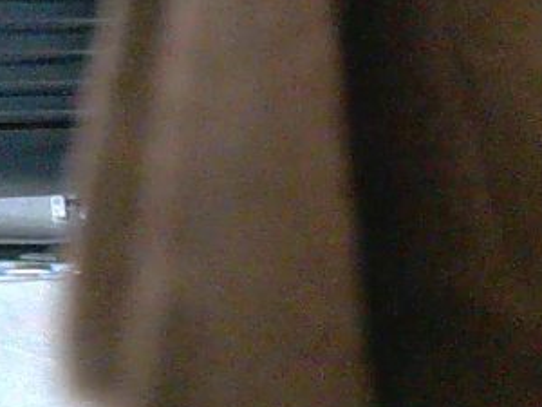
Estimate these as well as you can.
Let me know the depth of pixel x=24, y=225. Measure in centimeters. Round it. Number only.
19
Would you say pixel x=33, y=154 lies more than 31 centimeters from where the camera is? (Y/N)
N
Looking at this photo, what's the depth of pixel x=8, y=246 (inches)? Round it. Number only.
8
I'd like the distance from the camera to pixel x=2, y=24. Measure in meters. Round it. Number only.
0.17
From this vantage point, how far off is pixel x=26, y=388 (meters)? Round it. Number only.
0.20
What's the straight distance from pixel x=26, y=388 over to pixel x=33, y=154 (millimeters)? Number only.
69
